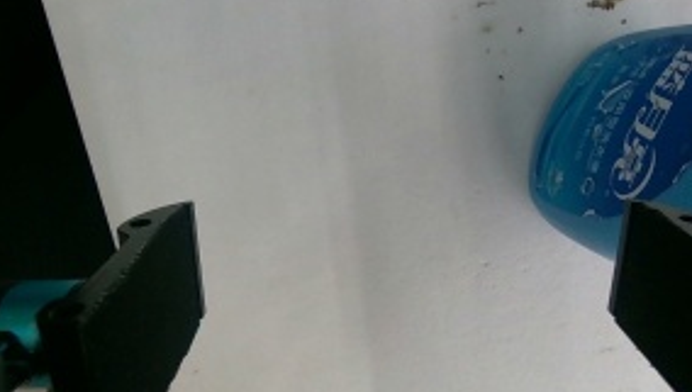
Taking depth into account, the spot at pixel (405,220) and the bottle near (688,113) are 0.125 m apart.
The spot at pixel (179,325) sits 0.093 m from the camera.
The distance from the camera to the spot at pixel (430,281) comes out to 0.254 m.
